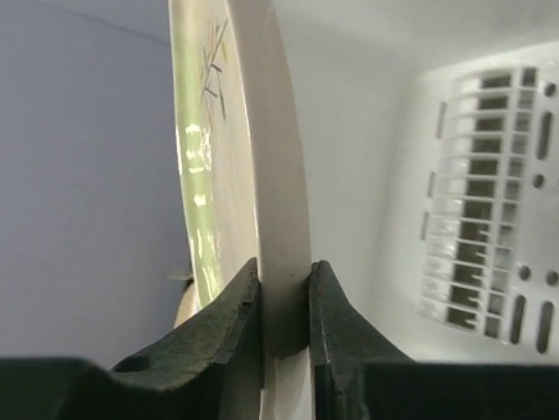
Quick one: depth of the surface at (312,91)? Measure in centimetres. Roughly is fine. around 38 centimetres
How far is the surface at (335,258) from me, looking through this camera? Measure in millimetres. around 395 millimetres
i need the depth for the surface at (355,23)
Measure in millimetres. around 344 millimetres
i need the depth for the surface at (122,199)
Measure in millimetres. around 776 millimetres
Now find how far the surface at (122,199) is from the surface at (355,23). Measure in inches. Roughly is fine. around 21 inches
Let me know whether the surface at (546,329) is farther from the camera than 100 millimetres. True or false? true
